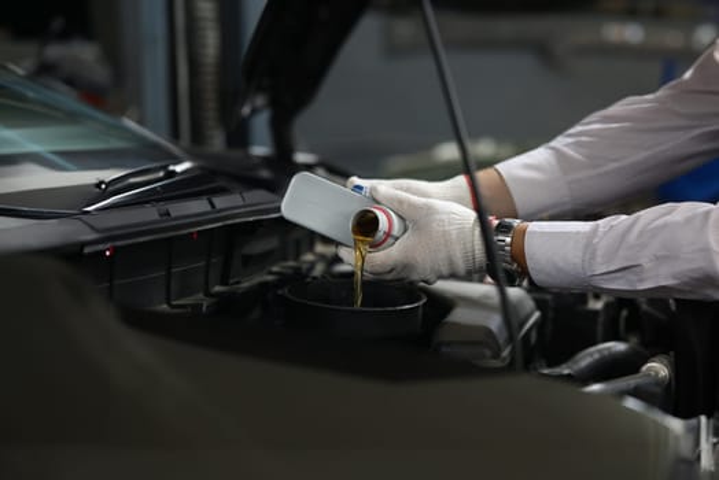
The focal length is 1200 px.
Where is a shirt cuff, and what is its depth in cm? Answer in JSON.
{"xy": [535, 184], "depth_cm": 157.5}
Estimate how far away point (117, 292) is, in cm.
119.7
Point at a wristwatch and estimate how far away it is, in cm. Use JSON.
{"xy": [507, 251], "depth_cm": 132.9}
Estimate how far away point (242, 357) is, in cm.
98.3
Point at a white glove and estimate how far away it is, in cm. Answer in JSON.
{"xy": [426, 240], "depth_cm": 131.9}
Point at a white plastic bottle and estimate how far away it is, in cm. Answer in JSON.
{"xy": [339, 211], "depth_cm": 127.7}
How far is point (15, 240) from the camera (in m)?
1.10
